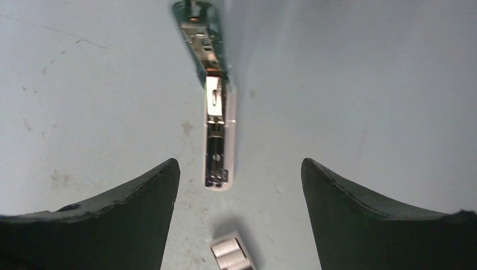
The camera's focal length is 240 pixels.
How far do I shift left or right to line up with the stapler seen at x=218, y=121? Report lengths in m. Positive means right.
-0.018
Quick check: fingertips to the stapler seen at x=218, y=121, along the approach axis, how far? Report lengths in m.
0.058
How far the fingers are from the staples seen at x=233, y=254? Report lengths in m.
0.138
